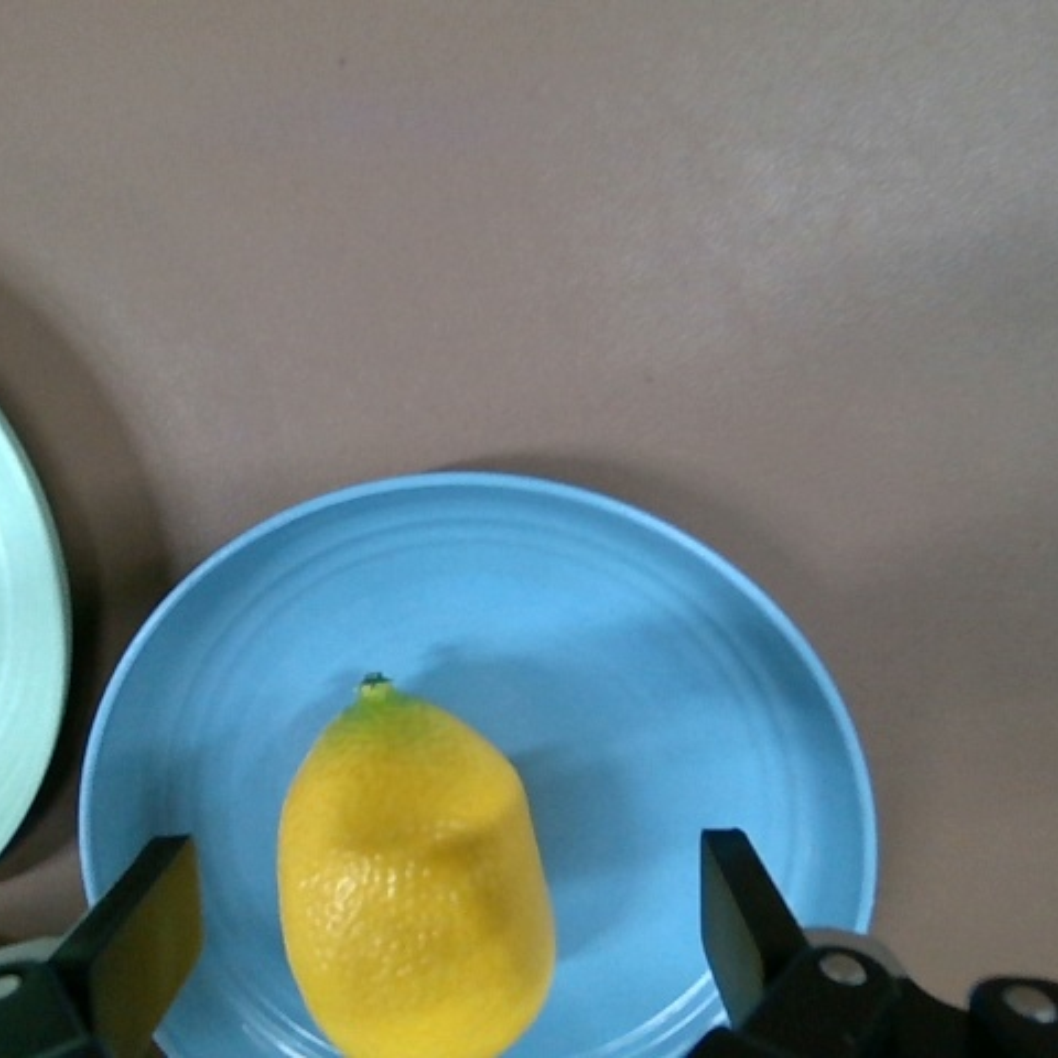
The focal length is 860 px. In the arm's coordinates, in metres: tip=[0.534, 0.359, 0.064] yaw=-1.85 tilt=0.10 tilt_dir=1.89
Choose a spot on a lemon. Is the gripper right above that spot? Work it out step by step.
Lemon: at (411, 887)
Spot straight below the gripper: (466, 787)
Gap right in the image ≈ -0.009 m
Gap up in the image ≈ -0.014 m
Image right, in the arm's axes = (cos(yaw), sin(yaw)) = (cos(-1.85), sin(-1.85)) = (-0.276, -0.961)
Image up, in the arm's axes = (-sin(yaw), cos(yaw)) = (0.961, -0.276)
Move = gap right × image right + gap up × image up = -0.009 × (-0.276, -0.961) + (-0.014) × (0.961, -0.276) = (-0.011, 0.013) m
Goal = tip + move = (0.534, 0.359) + (-0.011, 0.013) = (0.523, 0.372) m
Distance to move = √((-0.011)² + 0.013²) = 0.017 m
Lined up (within 0.02 m)? 0.017 < 0.02, so yes
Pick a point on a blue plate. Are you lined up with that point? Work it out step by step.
Blue plate: at (657, 704)
Spot straight below the gripper: (466, 787)
Gap right in the image ≈ 0.045 m
Gap up in the image ≈ 0.007 m
Image right, in the arm's axes = (cos(yaw), sin(yaw)) = (cos(-1.85), sin(-1.85)) = (-0.276, -0.961)
Image up, in the arm's axes = (-sin(yaw), cos(yaw)) = (0.961, -0.276)
Move = gap right × image right + gap up × image up = 0.045 × (-0.276, -0.961) + 0.007 × (0.961, -0.276) = (-0.006, -0.045) m
Goal = tip + move = (0.534, 0.359) + (-0.006, -0.045) = (0.528, 0.314) m
Distance to move = √((-0.006)² + (-0.045)²) = 0.045 m
Lined up (within 0.02 m)? 0.045 ≥ 0.02, so no
